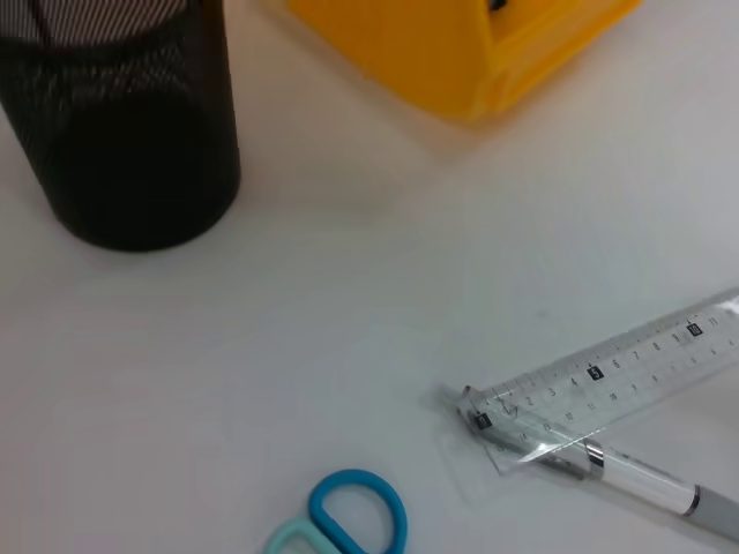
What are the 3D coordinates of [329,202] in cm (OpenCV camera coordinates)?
(-1.4, -3.4, 30.5)

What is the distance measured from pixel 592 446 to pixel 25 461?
19.6 centimetres

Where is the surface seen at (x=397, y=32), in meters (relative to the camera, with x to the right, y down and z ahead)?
(0.015, -0.105, 0.300)

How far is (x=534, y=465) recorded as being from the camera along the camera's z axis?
0.25 m

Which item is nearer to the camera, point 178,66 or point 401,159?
point 178,66

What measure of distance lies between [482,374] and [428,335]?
2.5cm

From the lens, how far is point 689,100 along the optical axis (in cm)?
35.2

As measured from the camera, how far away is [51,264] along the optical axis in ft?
0.92

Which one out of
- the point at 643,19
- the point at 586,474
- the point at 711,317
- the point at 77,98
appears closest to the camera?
the point at 77,98

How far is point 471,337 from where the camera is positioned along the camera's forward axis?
277 mm

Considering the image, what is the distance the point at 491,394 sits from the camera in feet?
0.84

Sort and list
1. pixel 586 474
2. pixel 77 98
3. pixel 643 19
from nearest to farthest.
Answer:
pixel 77 98 < pixel 586 474 < pixel 643 19

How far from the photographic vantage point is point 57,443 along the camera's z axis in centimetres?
24.5

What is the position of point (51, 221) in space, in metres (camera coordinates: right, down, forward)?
(-0.126, -0.024, 0.289)

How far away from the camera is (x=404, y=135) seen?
0.33 meters

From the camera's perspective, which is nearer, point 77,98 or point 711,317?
point 77,98

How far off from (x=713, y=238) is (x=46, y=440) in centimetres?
28.0

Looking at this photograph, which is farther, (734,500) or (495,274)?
(495,274)

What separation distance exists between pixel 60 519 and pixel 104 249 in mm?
105

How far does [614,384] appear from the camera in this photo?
0.27 meters

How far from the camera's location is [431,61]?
0.29 m

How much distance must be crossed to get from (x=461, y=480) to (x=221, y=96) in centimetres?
16.0

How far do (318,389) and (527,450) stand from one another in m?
0.08
